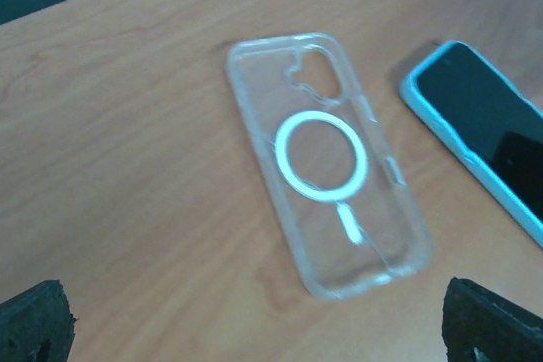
Would cropping away the right half of the photo leave the part of the light blue case located at x=476, y=165 in it?
No
If I crop the image to keep only what lies left of the gripper, will the phone located at x=518, y=154 still be in the crop?
No
Which direction, left or right, do you sweep the phone located at x=518, y=154 to get it farther from the gripper, as the camera sees it?
Right
